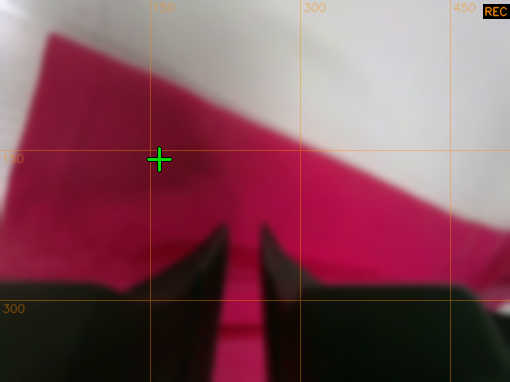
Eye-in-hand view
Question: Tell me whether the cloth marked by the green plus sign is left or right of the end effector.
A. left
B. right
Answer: A

